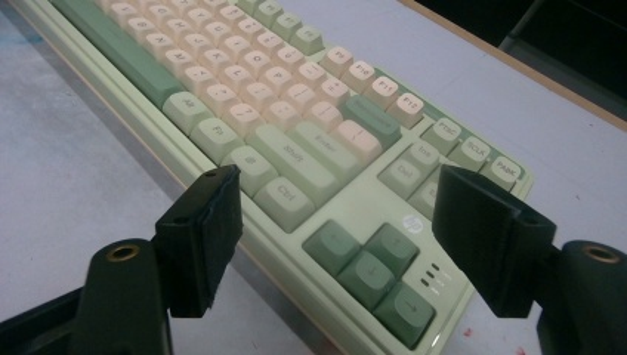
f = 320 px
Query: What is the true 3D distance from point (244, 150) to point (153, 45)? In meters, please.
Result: The distance is about 0.092 m.
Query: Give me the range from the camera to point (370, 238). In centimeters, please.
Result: Maybe 14.3 cm.
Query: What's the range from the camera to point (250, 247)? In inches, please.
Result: It's roughly 5.6 in from the lens.
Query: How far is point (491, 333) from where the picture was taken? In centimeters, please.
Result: 15.4 cm.
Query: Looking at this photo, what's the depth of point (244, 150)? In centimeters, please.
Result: It's about 15.0 cm away.
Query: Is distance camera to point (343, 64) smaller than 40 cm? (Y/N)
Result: Y
